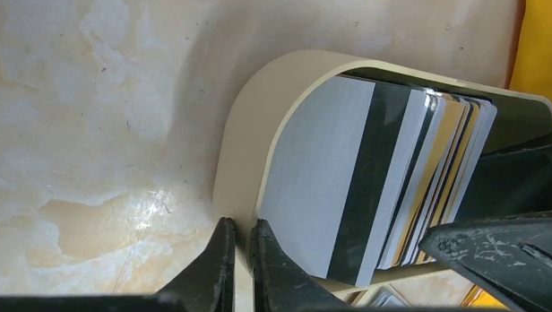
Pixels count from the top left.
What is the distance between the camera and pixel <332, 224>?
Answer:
approximately 166 millimeters
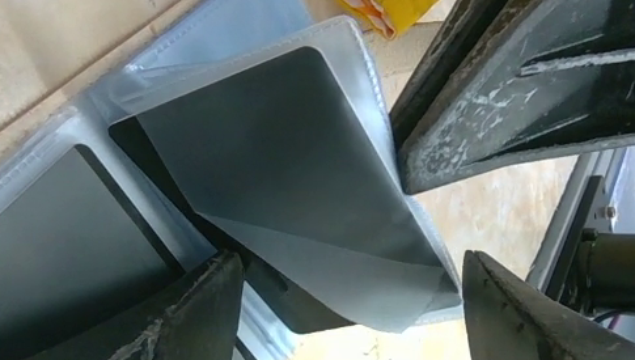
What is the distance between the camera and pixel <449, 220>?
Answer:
approximately 270 millimeters
